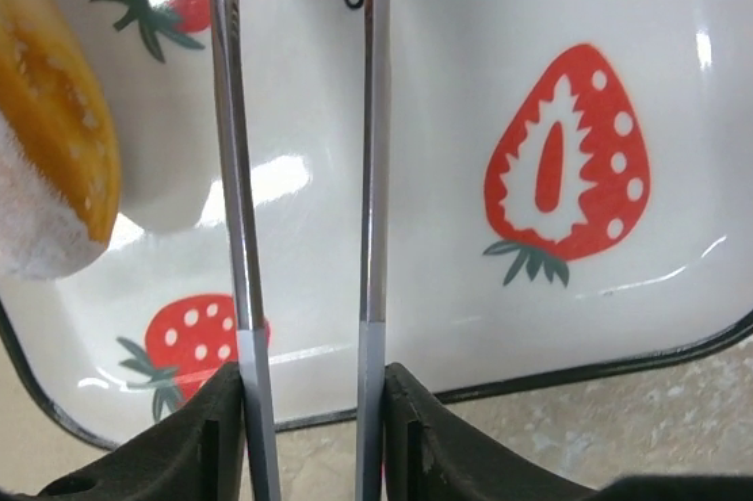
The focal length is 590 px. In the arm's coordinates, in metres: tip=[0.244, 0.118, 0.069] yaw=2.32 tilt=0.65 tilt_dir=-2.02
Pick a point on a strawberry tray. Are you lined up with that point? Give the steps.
Strawberry tray: at (615, 176)
Where the gripper would land, going straight down: (359, 314)
Gap right in the picture ≈ 0.075 m
Gap up in the picture ≈ 0.048 m
Picture right, in the arm's axes = (cos(yaw), sin(yaw)) = (cos(2.32), sin(2.32)) = (-0.681, 0.732)
Picture up, in the arm's axes = (-sin(yaw), cos(yaw)) = (-0.732, -0.681)
Move = gap right × picture right + gap up × picture up = 0.075 × (-0.681, 0.732) + 0.048 × (-0.732, -0.681) = (-0.086, 0.022) m
Target = tip + move = (0.244, 0.118) + (-0.086, 0.022) = (0.158, 0.140) m
Length of the move = √((-0.086)² + 0.022²) = 0.089 m
Lined up (within 0.02 m)? 0.089 ≥ 0.02, so no
